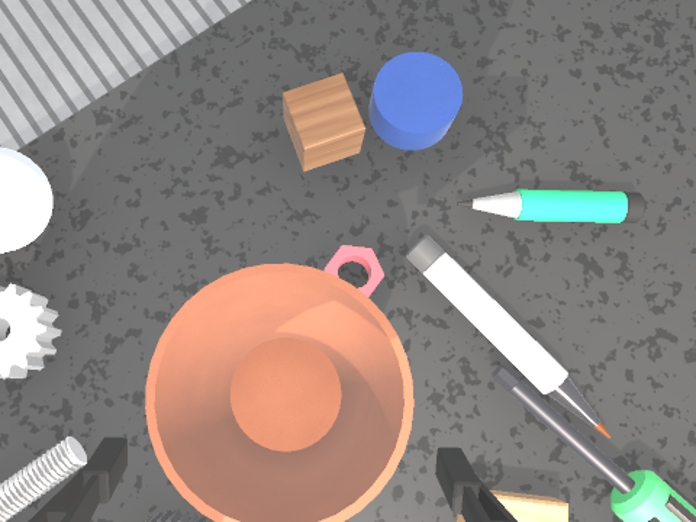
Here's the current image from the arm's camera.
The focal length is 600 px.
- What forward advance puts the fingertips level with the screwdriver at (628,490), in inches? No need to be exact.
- About 4 inches.
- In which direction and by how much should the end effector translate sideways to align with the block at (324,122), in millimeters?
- Right 18 millimeters.
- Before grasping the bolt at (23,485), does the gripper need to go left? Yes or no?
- Yes.
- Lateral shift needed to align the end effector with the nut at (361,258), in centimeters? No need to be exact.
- Right 4 centimeters.
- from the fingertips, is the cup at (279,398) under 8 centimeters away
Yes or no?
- No.
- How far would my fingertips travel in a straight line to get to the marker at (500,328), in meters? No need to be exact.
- About 0.17 meters.
